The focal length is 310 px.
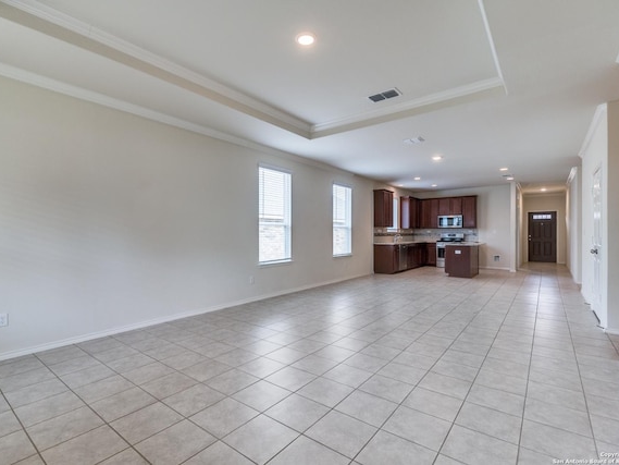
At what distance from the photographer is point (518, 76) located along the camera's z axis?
3.11 meters

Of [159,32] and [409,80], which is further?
[409,80]

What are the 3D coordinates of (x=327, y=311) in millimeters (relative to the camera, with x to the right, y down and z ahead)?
(270, 1197, 4756)

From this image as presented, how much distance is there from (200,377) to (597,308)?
5.21 metres

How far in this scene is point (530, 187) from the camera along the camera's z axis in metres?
11.1

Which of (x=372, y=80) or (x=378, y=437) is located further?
(x=372, y=80)

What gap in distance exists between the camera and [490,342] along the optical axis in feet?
11.5

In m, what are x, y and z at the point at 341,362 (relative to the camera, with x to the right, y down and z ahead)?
(0.29, 1.21, 2.95)

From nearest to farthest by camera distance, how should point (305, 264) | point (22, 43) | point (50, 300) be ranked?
1. point (22, 43)
2. point (50, 300)
3. point (305, 264)

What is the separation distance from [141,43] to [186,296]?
309 centimetres

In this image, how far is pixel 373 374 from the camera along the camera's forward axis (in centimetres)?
271

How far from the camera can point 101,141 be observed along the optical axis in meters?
3.53

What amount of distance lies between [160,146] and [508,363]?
4.60m

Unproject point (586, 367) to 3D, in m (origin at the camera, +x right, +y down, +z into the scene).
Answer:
(2.45, 1.19, 2.88)

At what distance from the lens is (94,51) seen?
8.65 feet

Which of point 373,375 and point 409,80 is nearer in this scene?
point 373,375

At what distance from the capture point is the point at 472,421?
204 centimetres

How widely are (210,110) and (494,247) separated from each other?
9.71 metres

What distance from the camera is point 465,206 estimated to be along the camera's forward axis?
10.5 meters

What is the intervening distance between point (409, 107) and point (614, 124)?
2256 mm

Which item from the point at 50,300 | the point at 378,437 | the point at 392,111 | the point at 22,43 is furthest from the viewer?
the point at 392,111

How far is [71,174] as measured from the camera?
3.29 metres

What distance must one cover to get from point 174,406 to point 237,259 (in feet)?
10.0
